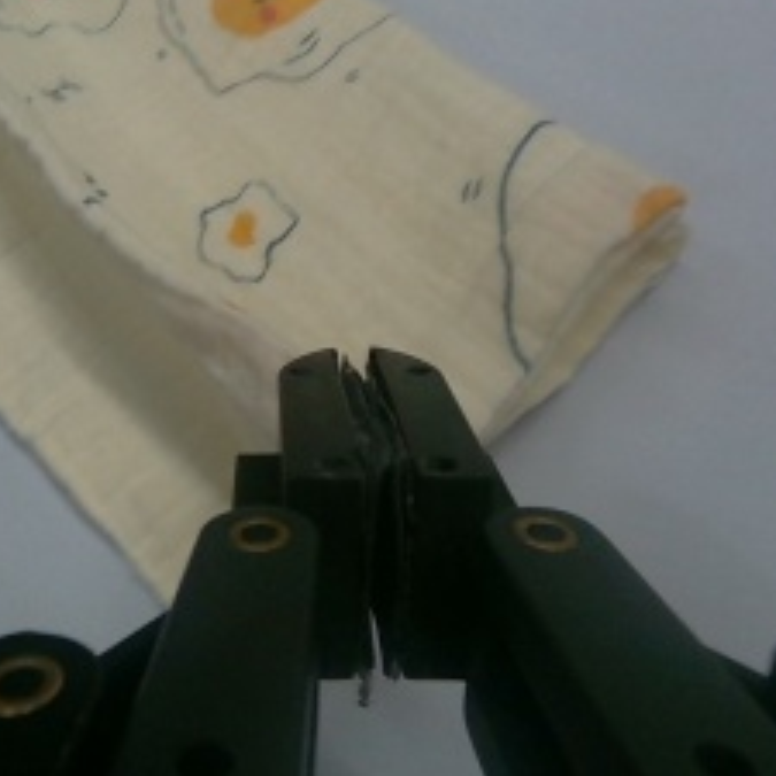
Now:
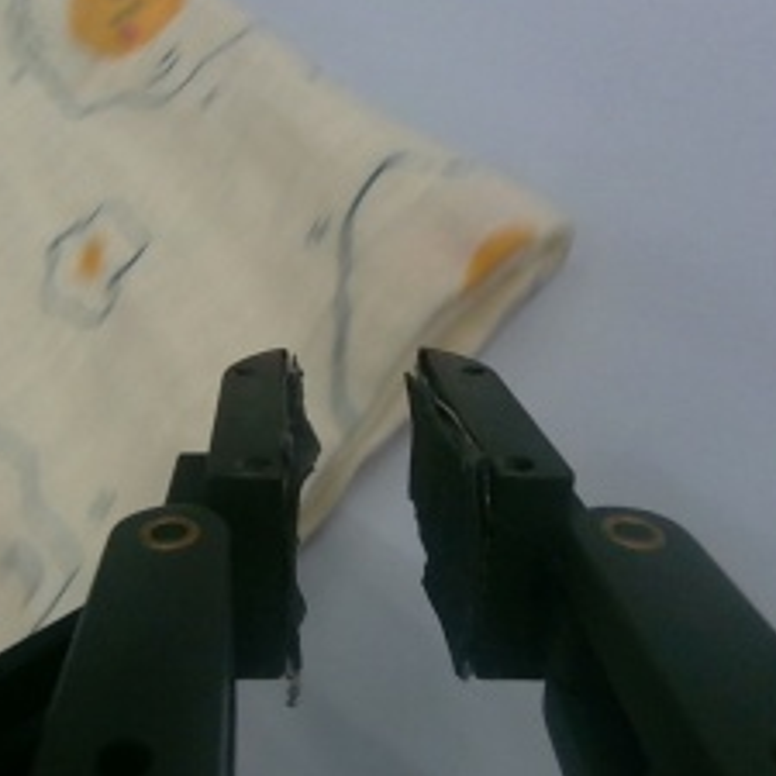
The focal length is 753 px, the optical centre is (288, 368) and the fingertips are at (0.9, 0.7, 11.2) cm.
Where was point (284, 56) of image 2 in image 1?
[424, 40]
